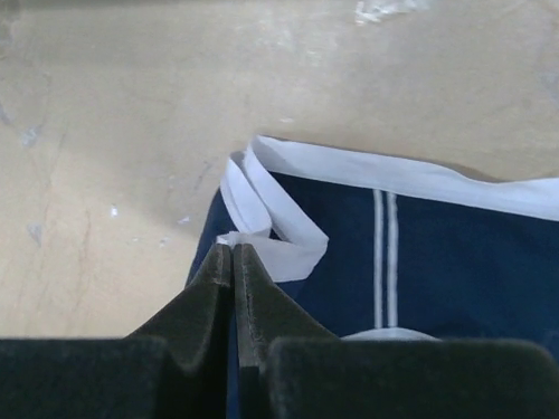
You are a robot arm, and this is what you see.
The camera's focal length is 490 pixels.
Prompt: depth from camera for the surface at (521, 307)
(Unit: metres) No need to be exact. Just the number.
Response: 0.20

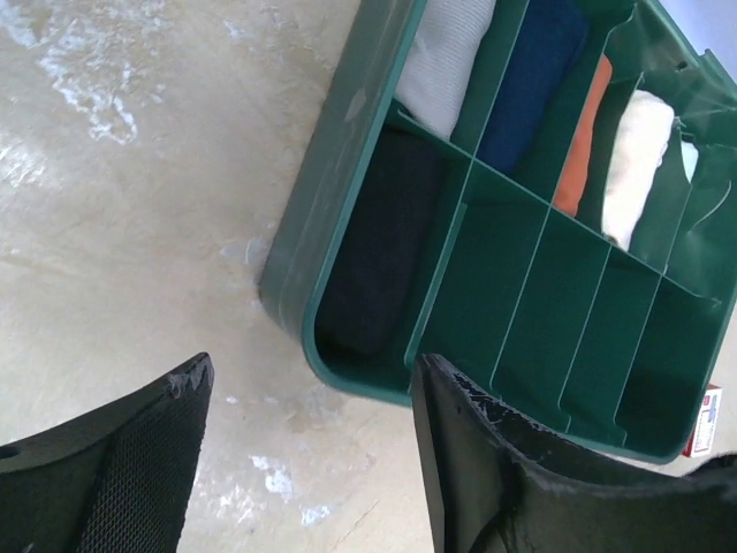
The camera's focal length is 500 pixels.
Prompt: depth from camera for the surface at (420, 220)
(Unit: metres) No need to be exact. Just the number.
Response: 0.23

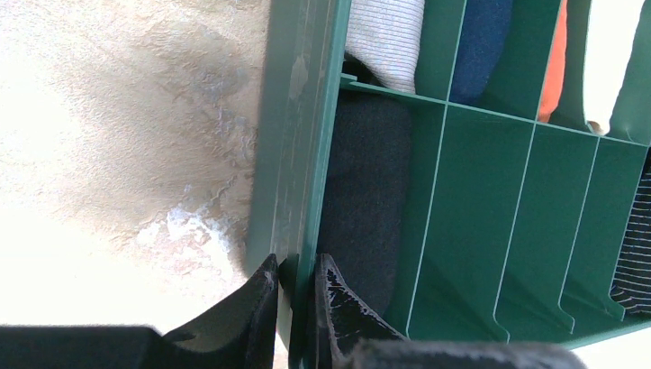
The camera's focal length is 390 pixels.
Prompt: depth from camera for the surface at (592, 42)
(Unit: metres) No need to be exact. Just the number.
Response: 0.23

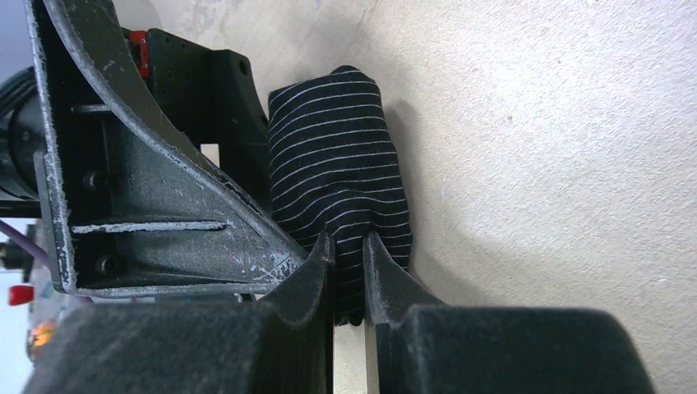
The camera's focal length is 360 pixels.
Prompt: depth from camera for the surface at (283, 289)
(Unit: metres) No need to be exact. Just the number.
Response: 0.09

